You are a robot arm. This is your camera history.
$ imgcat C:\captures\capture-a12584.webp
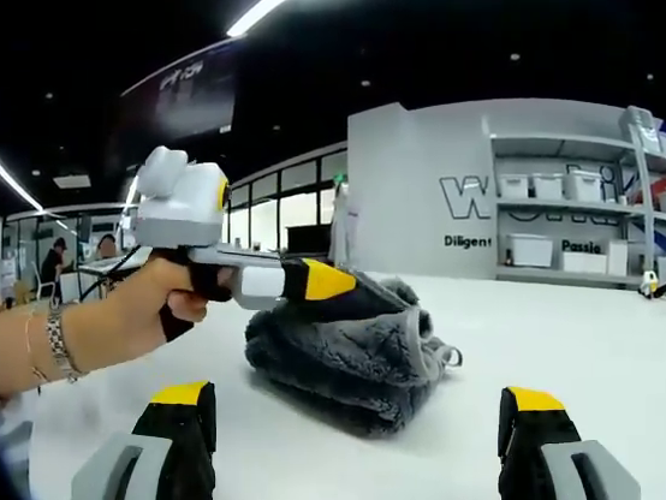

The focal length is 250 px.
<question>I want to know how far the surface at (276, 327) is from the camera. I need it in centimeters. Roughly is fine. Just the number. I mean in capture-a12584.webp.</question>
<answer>23</answer>
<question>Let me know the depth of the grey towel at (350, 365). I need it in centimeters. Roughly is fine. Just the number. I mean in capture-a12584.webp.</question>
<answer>17</answer>
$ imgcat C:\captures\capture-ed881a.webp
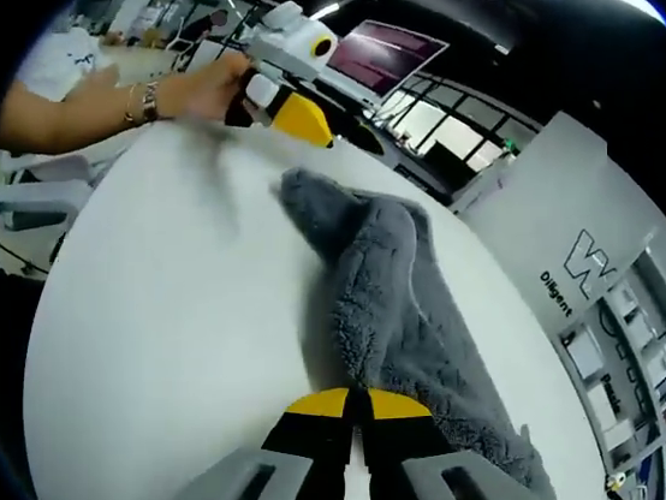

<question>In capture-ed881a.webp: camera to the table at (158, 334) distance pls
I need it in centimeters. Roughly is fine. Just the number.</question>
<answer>9</answer>
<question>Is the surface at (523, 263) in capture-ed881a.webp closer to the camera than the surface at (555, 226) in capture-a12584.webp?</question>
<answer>No</answer>
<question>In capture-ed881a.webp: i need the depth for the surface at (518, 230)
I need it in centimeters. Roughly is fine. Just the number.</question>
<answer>220</answer>
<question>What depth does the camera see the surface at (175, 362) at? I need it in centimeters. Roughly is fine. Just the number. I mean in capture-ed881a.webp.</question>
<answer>9</answer>
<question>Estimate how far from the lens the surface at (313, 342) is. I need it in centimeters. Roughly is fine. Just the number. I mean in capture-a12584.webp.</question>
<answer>19</answer>
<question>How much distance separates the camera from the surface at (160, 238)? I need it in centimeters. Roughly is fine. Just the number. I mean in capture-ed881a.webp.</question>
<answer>13</answer>
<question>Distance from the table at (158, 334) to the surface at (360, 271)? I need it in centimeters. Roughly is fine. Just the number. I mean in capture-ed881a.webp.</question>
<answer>11</answer>
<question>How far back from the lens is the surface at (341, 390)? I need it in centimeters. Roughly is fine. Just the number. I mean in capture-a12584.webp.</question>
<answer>17</answer>
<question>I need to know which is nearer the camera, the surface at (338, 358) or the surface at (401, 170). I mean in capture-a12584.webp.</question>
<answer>surface at (338, 358)</answer>
